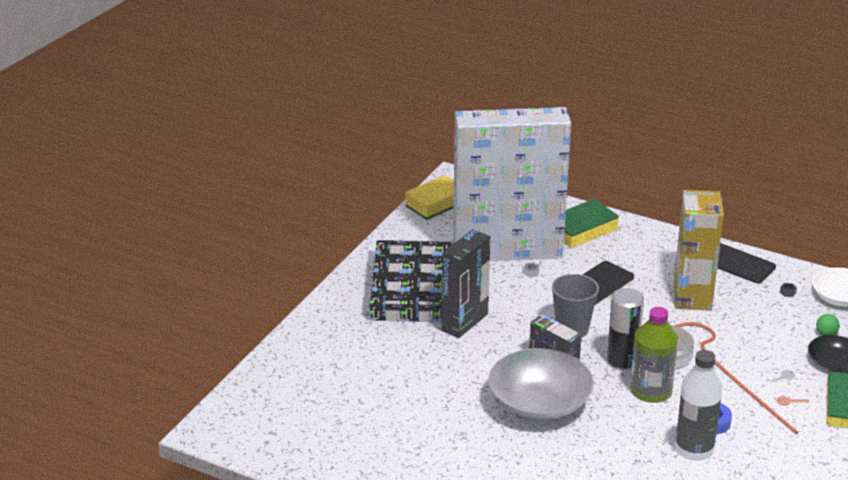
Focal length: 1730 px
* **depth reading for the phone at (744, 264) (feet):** 10.2
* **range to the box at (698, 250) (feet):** 9.6
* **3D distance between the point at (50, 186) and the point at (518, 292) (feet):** 6.1
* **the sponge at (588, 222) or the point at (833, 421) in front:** point at (833, 421)
